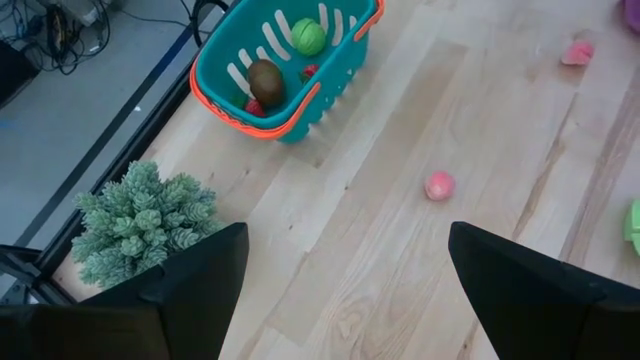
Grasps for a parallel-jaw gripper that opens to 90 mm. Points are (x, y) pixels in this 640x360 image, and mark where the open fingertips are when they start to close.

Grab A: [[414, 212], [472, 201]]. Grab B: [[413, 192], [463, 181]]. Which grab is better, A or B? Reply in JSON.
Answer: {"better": "B", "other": "slips"}

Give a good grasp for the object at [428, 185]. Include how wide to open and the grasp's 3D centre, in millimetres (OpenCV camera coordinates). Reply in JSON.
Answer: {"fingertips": [[417, 179], [460, 197]], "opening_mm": 52, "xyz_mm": [135, 6, 378]}

